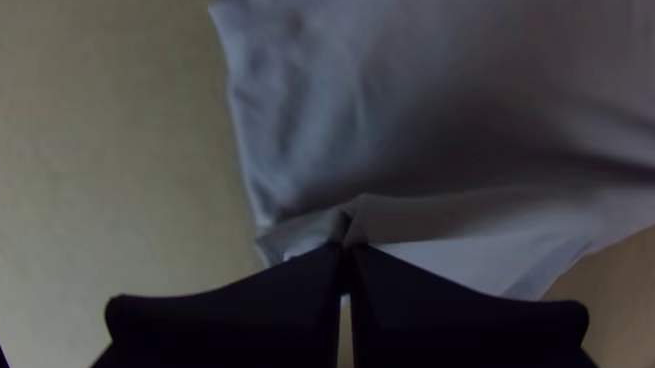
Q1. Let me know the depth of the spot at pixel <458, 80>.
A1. Looks like 17.5 cm.

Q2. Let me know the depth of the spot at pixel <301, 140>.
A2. Looks like 17.7 cm.

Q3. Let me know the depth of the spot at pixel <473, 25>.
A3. Looks like 17.0 cm.

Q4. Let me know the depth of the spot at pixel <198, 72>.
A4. Looks like 17.4 cm.

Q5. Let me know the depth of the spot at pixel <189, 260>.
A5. Looks like 18.3 cm.

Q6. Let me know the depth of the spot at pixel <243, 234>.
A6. Looks like 18.3 cm.

